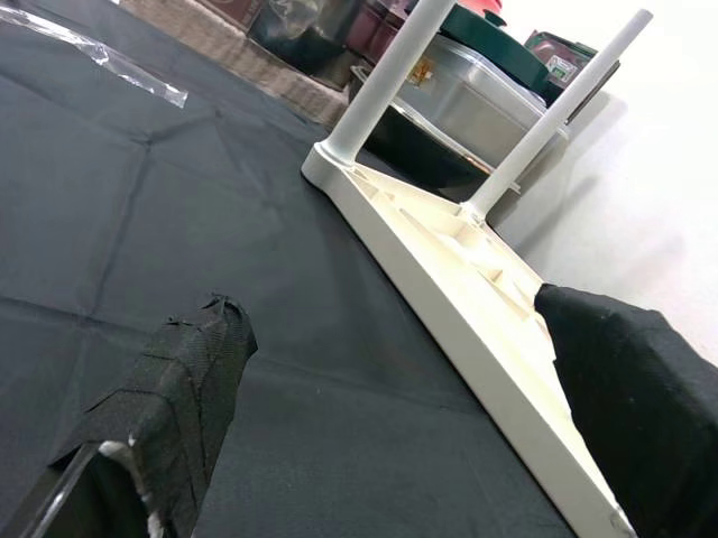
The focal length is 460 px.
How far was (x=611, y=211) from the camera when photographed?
0.805 metres

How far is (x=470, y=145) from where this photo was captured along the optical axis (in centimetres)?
86.6

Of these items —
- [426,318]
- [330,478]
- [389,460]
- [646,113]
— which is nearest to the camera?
[330,478]

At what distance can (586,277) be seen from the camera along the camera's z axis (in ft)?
2.617

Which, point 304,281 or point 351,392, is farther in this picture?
point 304,281

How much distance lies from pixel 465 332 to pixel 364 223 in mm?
170

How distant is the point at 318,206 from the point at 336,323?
19.4 centimetres

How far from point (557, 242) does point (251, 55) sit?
0.779 metres

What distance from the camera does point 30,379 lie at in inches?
6.98

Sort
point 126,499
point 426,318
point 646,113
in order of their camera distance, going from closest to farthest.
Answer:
point 126,499, point 426,318, point 646,113

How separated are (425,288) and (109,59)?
1.287ft

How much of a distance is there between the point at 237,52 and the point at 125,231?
2.898 feet

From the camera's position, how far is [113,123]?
1.205ft

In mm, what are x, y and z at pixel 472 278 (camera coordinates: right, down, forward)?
(133, 7, 531)

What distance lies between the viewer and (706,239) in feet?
2.214

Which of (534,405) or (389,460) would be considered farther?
(534,405)

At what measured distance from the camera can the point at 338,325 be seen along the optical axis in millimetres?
346

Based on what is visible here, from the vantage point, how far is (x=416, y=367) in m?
0.372

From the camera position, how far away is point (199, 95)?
1.755 ft

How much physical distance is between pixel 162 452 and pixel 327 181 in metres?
0.494

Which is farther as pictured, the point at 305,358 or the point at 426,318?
the point at 426,318

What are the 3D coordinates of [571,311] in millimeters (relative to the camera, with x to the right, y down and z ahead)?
(41, 7, 87)

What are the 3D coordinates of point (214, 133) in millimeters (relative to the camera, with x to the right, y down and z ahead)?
(-154, -148, 480)
